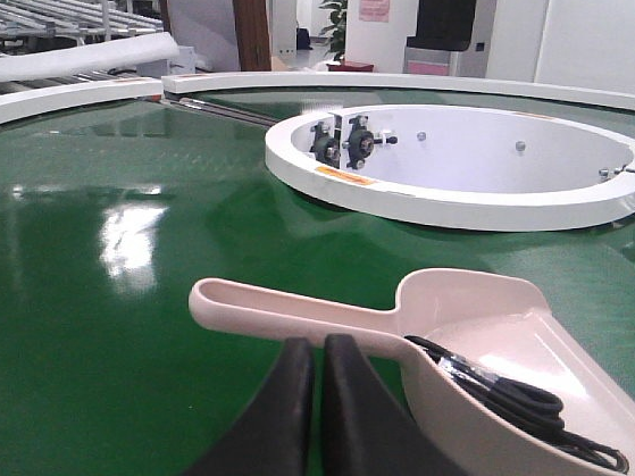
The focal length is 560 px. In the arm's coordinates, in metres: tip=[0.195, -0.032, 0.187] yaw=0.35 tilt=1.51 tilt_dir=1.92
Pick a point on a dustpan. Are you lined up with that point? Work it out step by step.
Dustpan: at (584, 389)
Going straight down, the gripper lands at: (318, 373)
Gap right in the image ~ 0.186 m
Gap up in the image ~ 0.201 m (measured in the arm's xy plane; from this camera angle, the point appears below the landing spot)
Image right, in the arm's axes = (cos(yaw), sin(yaw)) = (cos(0.35), sin(0.35)) = (0.939, 0.343)
Image up, in the arm's axes = (-sin(yaw), cos(yaw)) = (-0.343, 0.939)
Move = gap right * image right + gap up * image up = 0.186 * (0.939, 0.343) + 0.201 * (-0.343, 0.939) = (0.106, 0.253) m
Goal = tip + move = (0.195, -0.032) + (0.106, 0.253) = (0.301, 0.221) m
Distance to move = sqrt(0.106**2 + 0.253**2) = 0.274 m
Lined up (within 0.02 m)? 0.274 >= 0.02, so no
